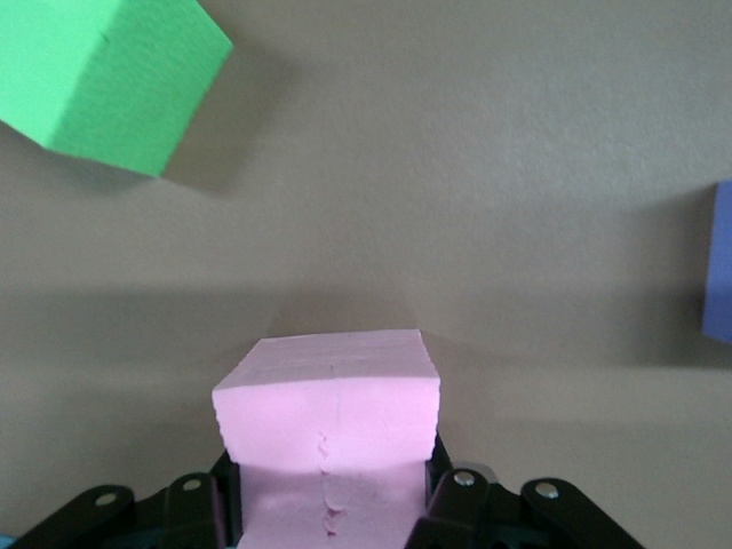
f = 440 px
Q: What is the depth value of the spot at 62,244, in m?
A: 0.181
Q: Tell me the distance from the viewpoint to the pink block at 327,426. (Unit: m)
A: 0.123
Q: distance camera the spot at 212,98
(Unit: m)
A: 0.172
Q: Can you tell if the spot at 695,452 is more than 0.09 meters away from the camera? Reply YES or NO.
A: YES
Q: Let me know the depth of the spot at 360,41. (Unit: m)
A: 0.168
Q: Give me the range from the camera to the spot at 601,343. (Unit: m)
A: 0.176
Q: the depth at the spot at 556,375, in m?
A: 0.178
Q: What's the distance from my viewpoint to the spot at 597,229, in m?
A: 0.172
